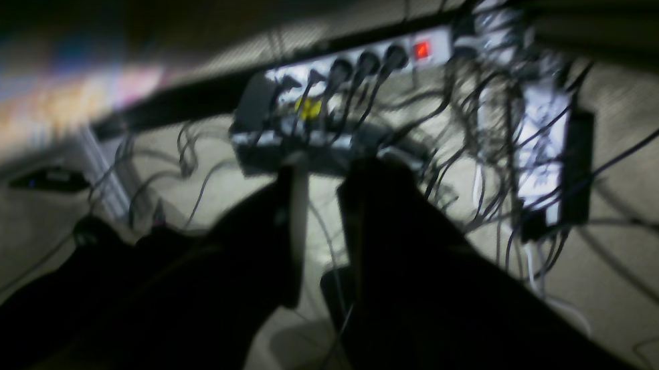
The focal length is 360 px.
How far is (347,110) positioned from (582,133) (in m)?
0.423

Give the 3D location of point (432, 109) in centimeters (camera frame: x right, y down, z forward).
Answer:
(19.8, -14.3, 69.6)

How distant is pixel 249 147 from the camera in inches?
29.59

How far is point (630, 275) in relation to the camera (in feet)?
2.490

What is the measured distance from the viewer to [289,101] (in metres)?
0.635

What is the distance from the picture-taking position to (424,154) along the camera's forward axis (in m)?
0.718

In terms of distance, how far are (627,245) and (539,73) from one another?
1.479 ft

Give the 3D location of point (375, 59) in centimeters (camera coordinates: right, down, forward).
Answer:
(7.4, -19.8, 58.3)

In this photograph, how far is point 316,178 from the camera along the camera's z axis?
2.665 ft

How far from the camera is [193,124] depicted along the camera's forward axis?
2.540 ft

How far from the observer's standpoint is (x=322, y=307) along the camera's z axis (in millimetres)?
937

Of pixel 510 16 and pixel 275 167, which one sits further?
pixel 275 167

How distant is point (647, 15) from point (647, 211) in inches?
24.01

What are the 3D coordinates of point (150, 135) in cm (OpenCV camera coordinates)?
(-38.6, -10.7, 80.6)

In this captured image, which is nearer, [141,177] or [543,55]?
[543,55]

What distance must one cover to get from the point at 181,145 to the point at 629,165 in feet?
2.999

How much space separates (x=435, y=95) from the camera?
0.686m

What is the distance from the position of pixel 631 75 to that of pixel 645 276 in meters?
0.443

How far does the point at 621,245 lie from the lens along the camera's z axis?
74.3 centimetres

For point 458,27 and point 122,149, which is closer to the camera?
point 458,27

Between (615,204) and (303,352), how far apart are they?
84.0 cm
